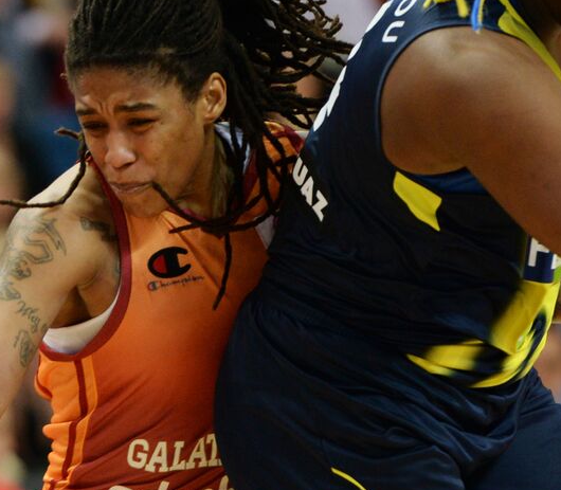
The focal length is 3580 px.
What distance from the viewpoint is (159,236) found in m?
6.08

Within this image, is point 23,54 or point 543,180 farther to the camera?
point 23,54

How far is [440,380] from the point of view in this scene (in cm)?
583

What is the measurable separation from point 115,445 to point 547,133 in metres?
1.40

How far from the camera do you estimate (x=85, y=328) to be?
611 cm

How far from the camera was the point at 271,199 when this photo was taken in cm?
629

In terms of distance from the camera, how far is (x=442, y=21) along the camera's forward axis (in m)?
5.39

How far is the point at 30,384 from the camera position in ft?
42.1

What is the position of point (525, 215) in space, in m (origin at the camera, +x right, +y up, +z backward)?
(0.35, 0.04, -5.16)

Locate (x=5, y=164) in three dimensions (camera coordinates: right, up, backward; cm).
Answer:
(-108, 32, -1412)

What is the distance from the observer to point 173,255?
6090 millimetres

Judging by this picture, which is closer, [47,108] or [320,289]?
[320,289]

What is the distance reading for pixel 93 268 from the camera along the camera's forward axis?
19.7ft

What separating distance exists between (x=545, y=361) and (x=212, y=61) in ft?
26.9

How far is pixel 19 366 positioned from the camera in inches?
227

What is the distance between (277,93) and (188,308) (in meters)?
0.53

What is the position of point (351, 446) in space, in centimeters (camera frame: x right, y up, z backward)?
(12, -32, -577)

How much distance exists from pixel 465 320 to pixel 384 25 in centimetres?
52

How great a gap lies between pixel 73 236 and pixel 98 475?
0.51 m

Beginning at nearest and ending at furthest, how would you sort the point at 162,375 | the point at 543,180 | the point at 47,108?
the point at 543,180 → the point at 162,375 → the point at 47,108

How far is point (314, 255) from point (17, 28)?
10362mm

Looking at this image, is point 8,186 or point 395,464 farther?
point 8,186

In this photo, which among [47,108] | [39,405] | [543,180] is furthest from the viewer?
[47,108]
